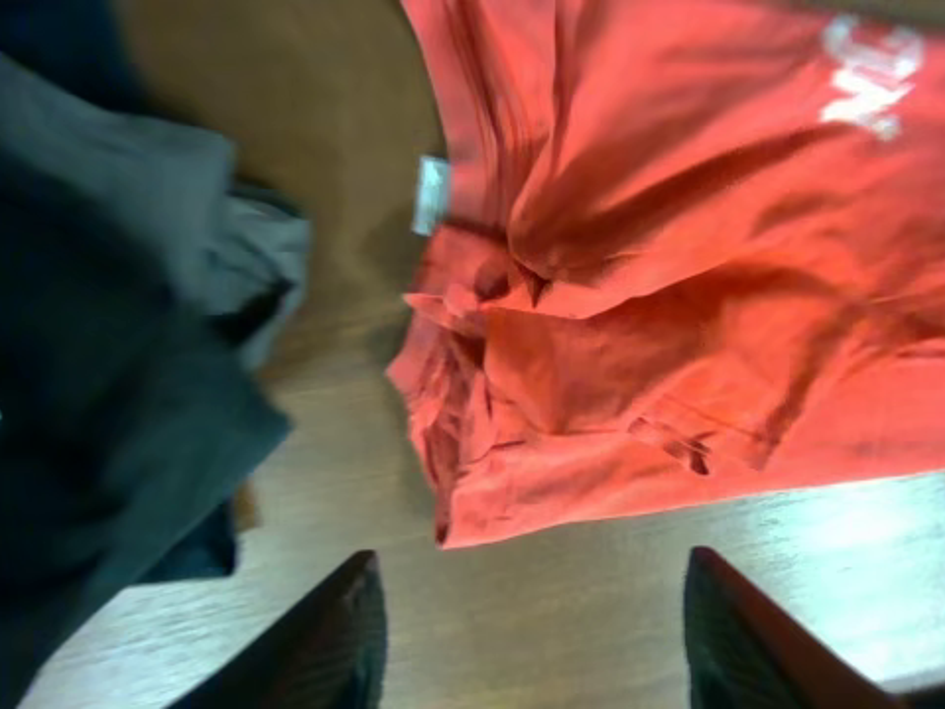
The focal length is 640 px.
[INFO] the small white tag located at (434, 168) side relative to gripper (left/right): left
[INFO] Camera frame vertical offset sign from the gripper's centerline for the small white tag located at (434, 168): up
[INFO] fingertip approach distance the small white tag located at (434, 168) (inches): 8.7
